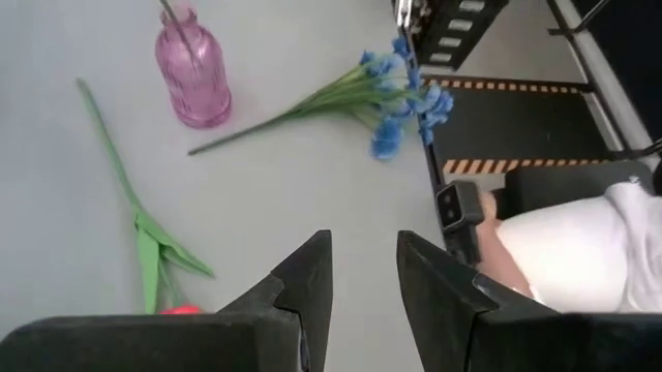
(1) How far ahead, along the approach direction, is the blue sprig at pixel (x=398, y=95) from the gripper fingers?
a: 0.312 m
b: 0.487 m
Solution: a
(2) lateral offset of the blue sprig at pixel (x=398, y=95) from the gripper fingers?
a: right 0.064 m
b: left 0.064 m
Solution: a
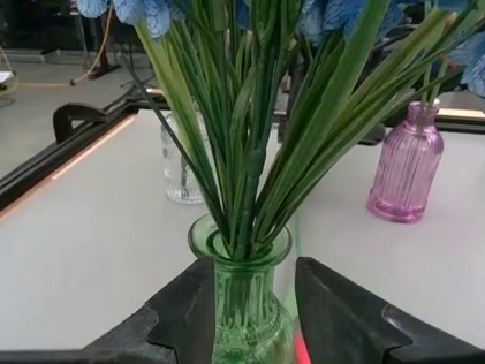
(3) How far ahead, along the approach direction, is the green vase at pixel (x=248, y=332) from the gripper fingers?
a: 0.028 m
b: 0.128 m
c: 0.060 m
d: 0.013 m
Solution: c
